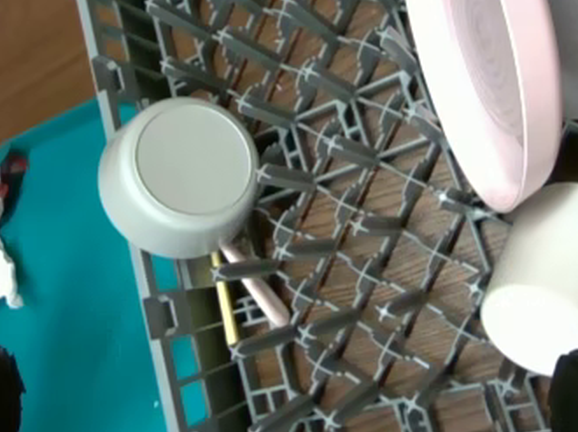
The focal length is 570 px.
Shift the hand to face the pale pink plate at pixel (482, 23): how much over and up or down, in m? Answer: 0.115 m right, then 0.011 m up.
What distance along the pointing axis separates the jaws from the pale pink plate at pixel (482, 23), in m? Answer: 0.270 m.
